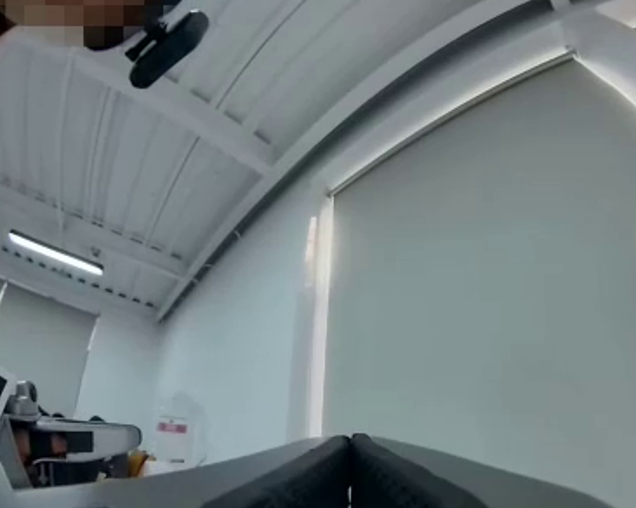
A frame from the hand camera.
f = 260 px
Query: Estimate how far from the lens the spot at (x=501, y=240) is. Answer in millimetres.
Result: About 798 millimetres from the camera.
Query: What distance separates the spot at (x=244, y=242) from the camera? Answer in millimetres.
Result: Estimated at 2352 millimetres.
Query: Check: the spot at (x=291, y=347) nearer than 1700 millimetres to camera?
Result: yes
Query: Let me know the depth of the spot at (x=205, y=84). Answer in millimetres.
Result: Estimated at 1632 millimetres.
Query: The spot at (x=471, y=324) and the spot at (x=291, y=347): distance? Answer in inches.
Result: Somewhere around 30 inches.
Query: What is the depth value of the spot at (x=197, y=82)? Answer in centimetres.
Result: About 162 centimetres.
